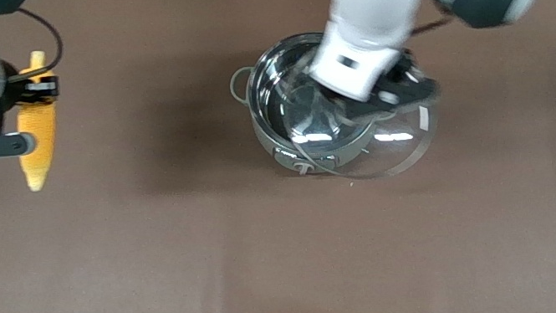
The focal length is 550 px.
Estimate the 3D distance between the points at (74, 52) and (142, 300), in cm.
53.8
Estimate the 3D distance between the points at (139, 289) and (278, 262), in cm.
25.9
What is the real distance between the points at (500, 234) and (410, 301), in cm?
21.1
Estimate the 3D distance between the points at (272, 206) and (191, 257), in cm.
17.6
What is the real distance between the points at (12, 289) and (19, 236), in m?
0.095
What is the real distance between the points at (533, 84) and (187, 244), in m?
0.761
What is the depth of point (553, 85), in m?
1.130
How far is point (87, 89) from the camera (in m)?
1.155
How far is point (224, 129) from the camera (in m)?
1.113
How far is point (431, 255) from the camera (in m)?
1.018
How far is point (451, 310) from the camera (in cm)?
98.2
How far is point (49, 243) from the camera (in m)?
1.044
